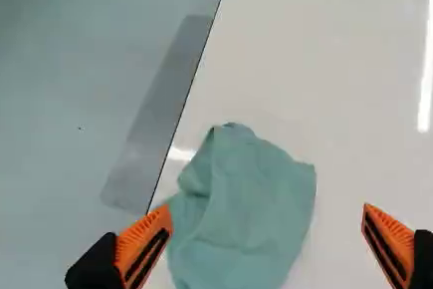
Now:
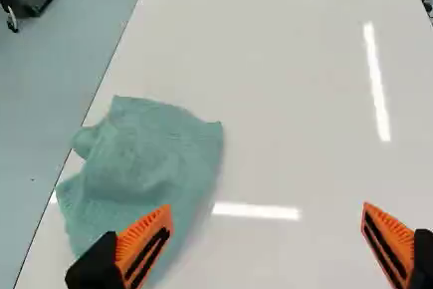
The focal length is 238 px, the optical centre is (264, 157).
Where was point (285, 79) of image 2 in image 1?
[384, 122]
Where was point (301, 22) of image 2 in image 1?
[408, 47]
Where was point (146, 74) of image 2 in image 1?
[237, 91]
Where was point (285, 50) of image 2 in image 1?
[387, 83]
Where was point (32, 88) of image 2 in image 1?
[79, 30]
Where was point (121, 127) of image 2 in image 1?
[229, 173]
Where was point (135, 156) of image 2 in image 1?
[243, 210]
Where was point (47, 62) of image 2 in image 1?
[94, 2]
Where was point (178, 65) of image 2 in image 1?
[271, 85]
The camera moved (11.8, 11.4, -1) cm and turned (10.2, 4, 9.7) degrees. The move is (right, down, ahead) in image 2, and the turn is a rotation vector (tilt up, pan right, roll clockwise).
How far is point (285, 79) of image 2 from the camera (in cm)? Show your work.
Same point in image 1: (384, 122)
Lens distortion: small
Without the rotation = (384, 122) rotated by (-10.2, -4, -9.7) degrees = (358, 147)
Disparity in x = 358 − 285 = 73 px
Pixels from centre = 358 − 264 = 94 px
Depth = (focal length × move right − pixels from centre × move ahead) / disparity = (238 × 11.8 − 94 × (-1)) / 73 = (2808.4 − (-94)) / 73 = 2902.4 / 73 = 39.8 cm
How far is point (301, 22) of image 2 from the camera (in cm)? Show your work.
Same point in image 1: (408, 47)
Lens distortion: small
Without the rotation = (408, 47) rotated by (-10.2, -4, -9.7) degrees = (363, 79)
Disparity in x = 363 − 301 = 62 px
Pixels from centre = 363 − 264 = 99 px
Depth = (focal length × move right − pixels from centre × move ahead) / disparity = (238 × 11.8 − 99 × (-1)) / 62 = (2808.4 − (-99)) / 62 = 2907.4 / 62 = 46.9 cm
